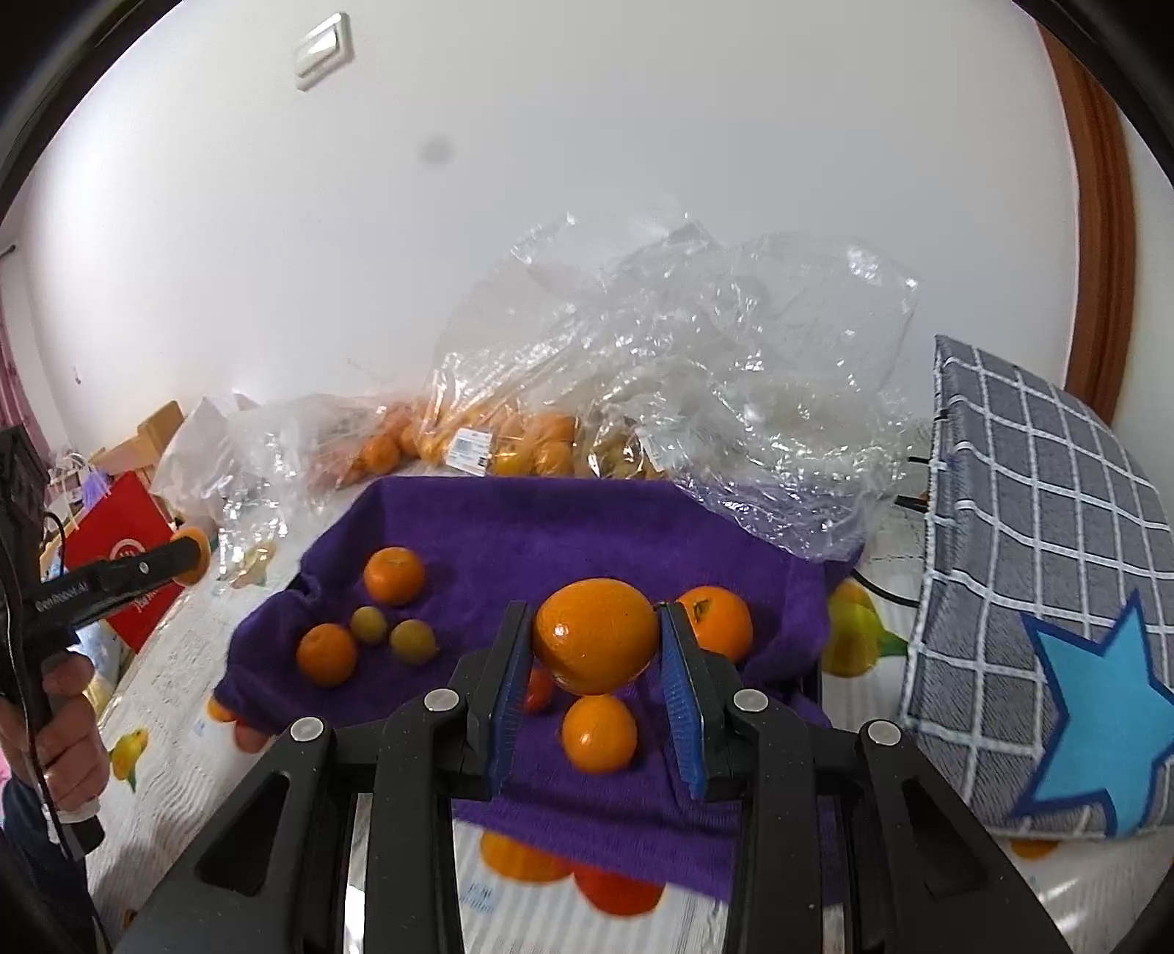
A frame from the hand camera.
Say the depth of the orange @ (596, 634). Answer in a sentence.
From the lens, the orange @ (596, 634) is about 104 millimeters away.
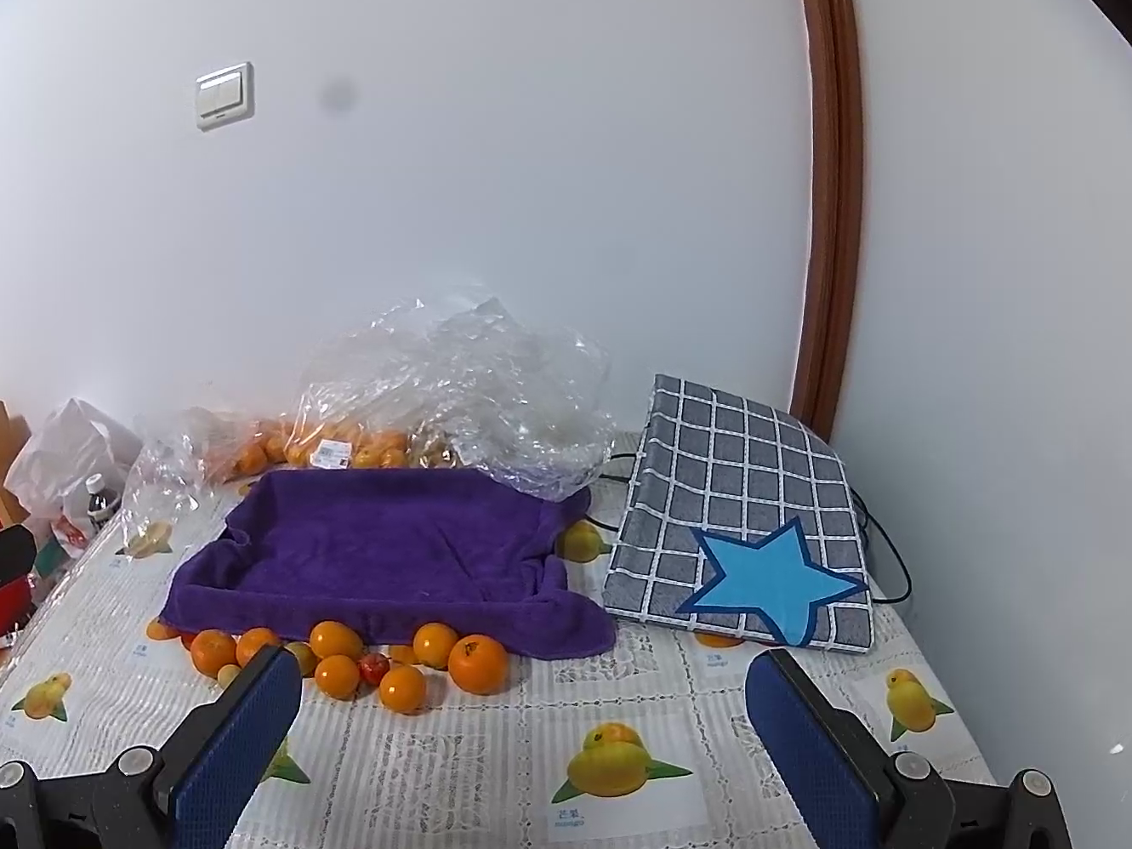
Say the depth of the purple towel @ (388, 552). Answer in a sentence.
From the lens, the purple towel @ (388, 552) is about 492 millimeters away.
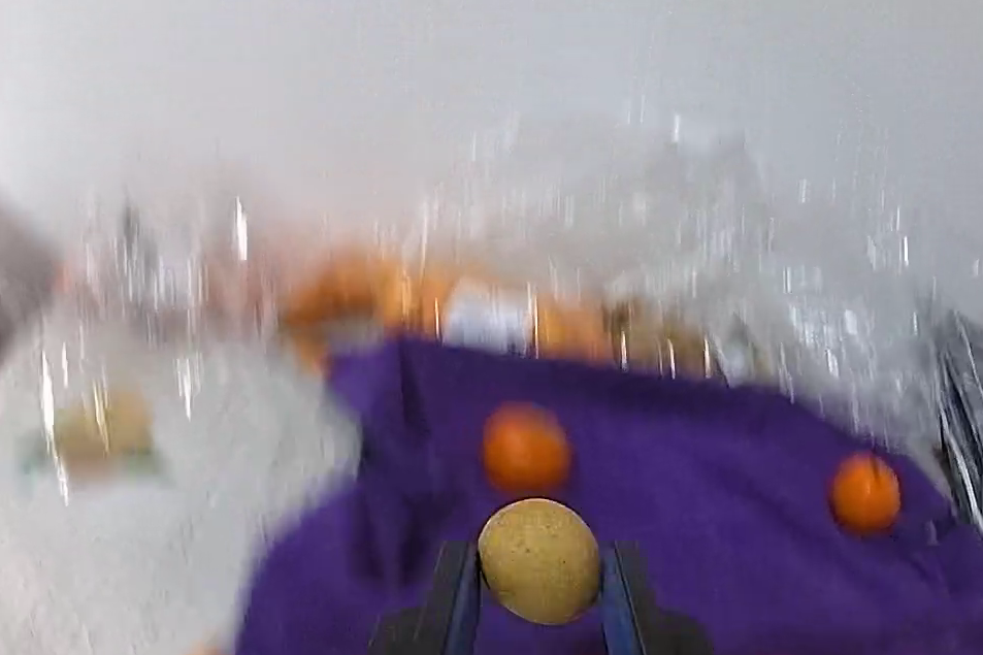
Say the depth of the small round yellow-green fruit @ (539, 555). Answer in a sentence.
From the lens, the small round yellow-green fruit @ (539, 555) is about 115 millimeters away.
